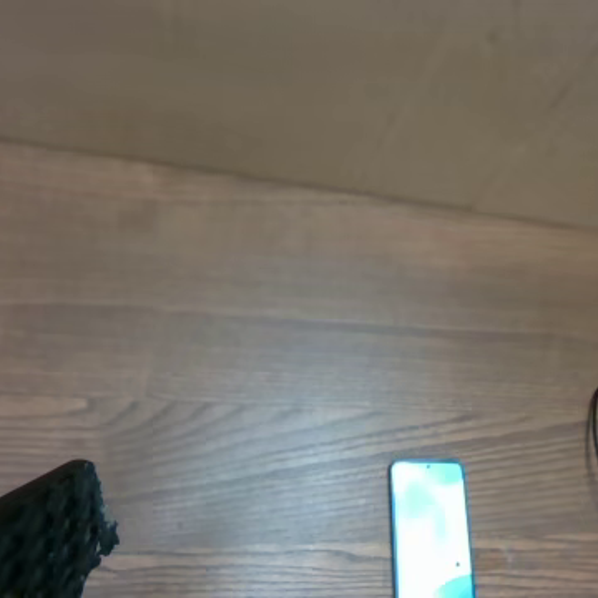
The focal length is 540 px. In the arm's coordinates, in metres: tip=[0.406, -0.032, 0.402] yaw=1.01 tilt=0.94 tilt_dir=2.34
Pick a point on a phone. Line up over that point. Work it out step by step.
Phone: pixel (429, 500)
Where the gripper would land: (207, 538)
Offset right in the picture ~ 0.199 m
Offset up in the picture ~ 0.036 m
Picture right, in the arm's axes = (cos(yaw), sin(yaw)) = (cos(1.01), sin(1.01)) = (0.532, 0.847)
Picture up, in the arm's axes = (-sin(yaw), cos(yaw)) = (-0.847, 0.532)
Move = offset right * picture right + offset up * picture up = 0.199 * (0.532, 0.847) + 0.036 * (-0.847, 0.532) = (0.075, 0.188) m
Target = tip + move = (0.406, -0.032) + (0.075, 0.188) = (0.481, 0.156) m
Distance to move = sqrt(0.075**2 + 0.188**2) = 0.202 m
Already lined up (within 0.02 m)? 0.202 >= 0.02, so no
